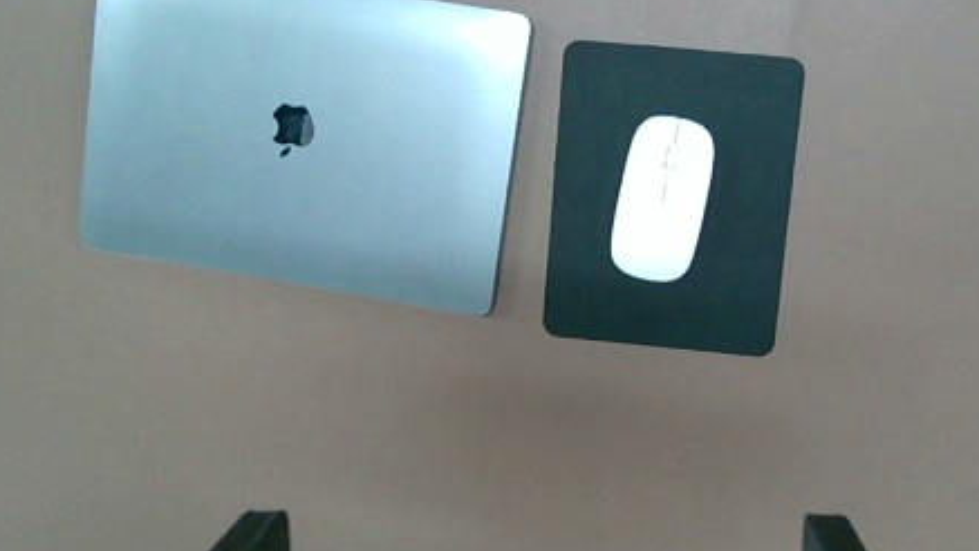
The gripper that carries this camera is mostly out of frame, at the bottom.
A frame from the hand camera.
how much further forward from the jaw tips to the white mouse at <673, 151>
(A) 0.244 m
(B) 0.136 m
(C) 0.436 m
C

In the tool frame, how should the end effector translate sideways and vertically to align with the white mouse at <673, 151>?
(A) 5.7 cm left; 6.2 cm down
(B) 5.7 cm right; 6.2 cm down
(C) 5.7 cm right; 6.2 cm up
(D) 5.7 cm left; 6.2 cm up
C

